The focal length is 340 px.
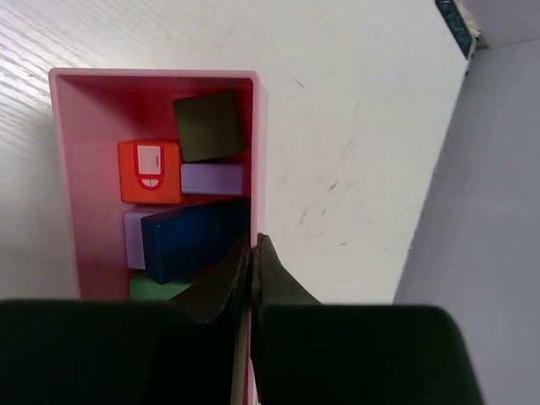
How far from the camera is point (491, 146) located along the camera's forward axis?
45.1 centimetres

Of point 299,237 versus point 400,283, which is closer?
point 299,237

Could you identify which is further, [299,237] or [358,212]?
[358,212]

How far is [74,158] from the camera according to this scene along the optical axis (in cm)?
12.8

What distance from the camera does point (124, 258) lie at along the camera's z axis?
0.163m

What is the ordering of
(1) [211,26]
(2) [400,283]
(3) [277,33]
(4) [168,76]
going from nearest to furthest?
(4) [168,76], (1) [211,26], (3) [277,33], (2) [400,283]

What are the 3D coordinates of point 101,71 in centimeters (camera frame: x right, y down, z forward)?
(-5.9, -4.6, 11.8)

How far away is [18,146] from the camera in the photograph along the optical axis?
17.0 cm

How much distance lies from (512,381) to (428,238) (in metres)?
0.183

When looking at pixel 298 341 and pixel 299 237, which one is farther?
pixel 299 237

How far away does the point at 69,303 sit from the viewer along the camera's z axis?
34 mm

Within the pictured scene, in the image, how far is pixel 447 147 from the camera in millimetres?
493

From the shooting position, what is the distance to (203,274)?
16.6cm

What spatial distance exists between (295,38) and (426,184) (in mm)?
259

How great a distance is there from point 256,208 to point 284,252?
0.166 meters

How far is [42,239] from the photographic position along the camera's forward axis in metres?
0.181

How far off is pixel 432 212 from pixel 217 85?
42.4cm

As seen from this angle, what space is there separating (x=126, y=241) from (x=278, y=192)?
14.1 centimetres

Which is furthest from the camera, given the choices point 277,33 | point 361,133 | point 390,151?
point 390,151

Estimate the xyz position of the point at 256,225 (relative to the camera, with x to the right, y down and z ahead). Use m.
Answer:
(-0.005, 0.009, 0.131)

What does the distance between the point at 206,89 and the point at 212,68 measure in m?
0.092

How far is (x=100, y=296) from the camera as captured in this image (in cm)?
14.8

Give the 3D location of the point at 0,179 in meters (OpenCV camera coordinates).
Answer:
(-0.134, -0.011, 0.167)
